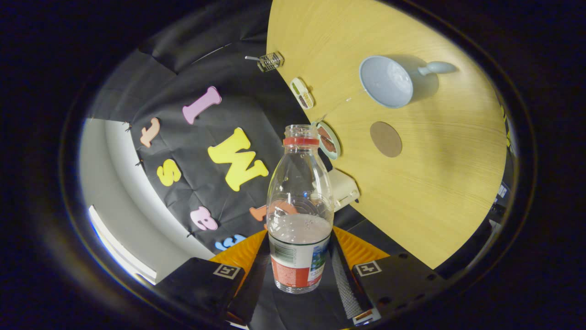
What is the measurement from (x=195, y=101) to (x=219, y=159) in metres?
0.489

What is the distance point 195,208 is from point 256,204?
0.509 metres

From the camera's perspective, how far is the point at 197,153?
0.806m

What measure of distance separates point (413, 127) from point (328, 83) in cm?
30.9

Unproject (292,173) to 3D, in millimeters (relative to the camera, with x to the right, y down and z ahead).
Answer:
(-3, 3, 108)

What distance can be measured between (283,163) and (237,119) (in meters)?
0.812

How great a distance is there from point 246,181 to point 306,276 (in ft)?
2.729

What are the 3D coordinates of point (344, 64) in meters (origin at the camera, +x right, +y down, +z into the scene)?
(0.120, -0.313, 0.278)

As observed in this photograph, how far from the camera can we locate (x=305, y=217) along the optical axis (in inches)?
4.05

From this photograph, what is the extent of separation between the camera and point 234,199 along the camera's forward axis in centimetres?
89.7

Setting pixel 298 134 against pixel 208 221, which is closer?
pixel 298 134

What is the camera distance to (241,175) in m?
0.861

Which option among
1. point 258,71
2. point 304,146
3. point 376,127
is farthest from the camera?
point 258,71

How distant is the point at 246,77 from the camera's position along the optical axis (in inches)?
27.82

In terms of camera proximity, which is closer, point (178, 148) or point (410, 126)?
point (410, 126)

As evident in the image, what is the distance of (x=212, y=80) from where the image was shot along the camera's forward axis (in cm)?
67.7

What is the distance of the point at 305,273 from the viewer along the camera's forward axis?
3.98 inches

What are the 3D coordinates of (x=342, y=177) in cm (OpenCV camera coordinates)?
(20.0, 3.4, 64.3)

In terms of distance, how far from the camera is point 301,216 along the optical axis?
103 mm

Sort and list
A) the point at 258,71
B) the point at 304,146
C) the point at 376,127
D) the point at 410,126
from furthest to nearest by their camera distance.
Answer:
the point at 258,71 > the point at 376,127 > the point at 410,126 > the point at 304,146

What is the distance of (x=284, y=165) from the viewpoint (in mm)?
113

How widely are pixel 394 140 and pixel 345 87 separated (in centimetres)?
21.6
